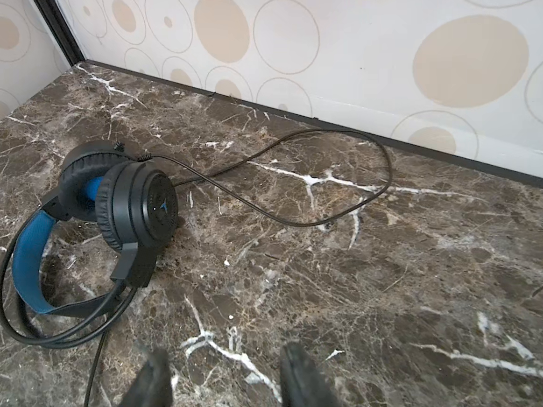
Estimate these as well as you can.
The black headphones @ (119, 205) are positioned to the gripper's left.
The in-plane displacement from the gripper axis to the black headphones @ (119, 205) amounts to 0.105 m to the left and 0.076 m down.
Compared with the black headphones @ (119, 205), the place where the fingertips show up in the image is lower.
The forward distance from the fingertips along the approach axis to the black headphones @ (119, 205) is 0.211 m.
